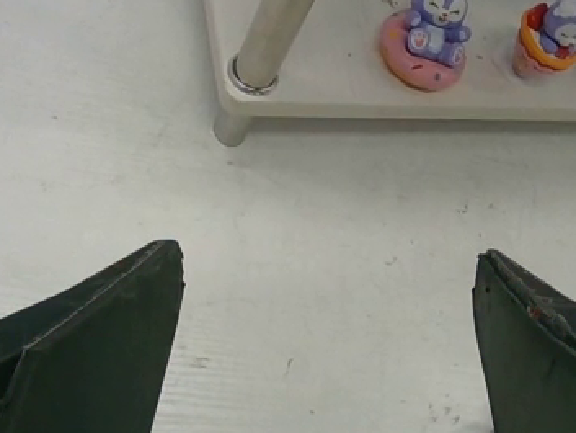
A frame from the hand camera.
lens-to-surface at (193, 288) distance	38.7 centimetres.
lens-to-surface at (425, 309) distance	42.7 centimetres.
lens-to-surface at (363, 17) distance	42.6 centimetres.
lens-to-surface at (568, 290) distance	47.0 centimetres.
